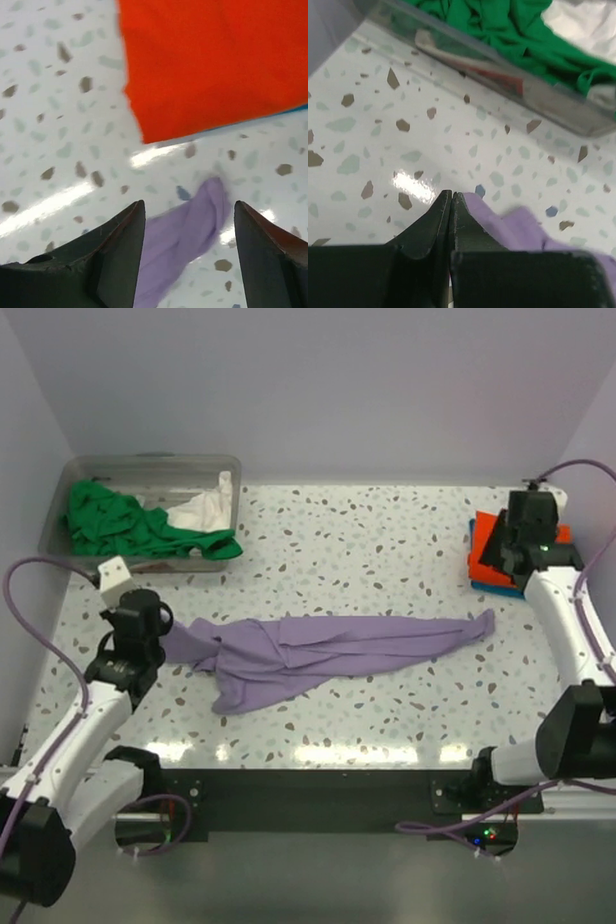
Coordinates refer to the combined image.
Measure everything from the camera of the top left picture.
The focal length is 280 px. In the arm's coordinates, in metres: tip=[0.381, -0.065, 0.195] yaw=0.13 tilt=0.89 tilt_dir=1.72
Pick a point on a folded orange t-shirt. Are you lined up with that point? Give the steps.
Folded orange t-shirt: pixel (235, 64)
Going straight down, the gripper lands at: (192, 190)
Offset right in the image ≈ 0.039 m
Offset up in the image ≈ 0.119 m
Image right, in the arm's axes = (cos(yaw), sin(yaw)) = (cos(0.13), sin(0.13)) = (0.992, 0.130)
Image up, in the arm's axes = (-sin(yaw), cos(yaw)) = (-0.130, 0.992)
Move = offset right * image right + offset up * image up = 0.039 * (0.992, 0.130) + 0.119 * (-0.130, 0.992) = (0.023, 0.123) m
New position = tip + move = (0.381, -0.065) + (0.023, 0.123) = (0.404, 0.058) m
Distance to move = sqrt(0.023^2 + 0.123^2) = 0.125 m
Lined up (within 0.02 m)? 0.125 >= 0.02, so no
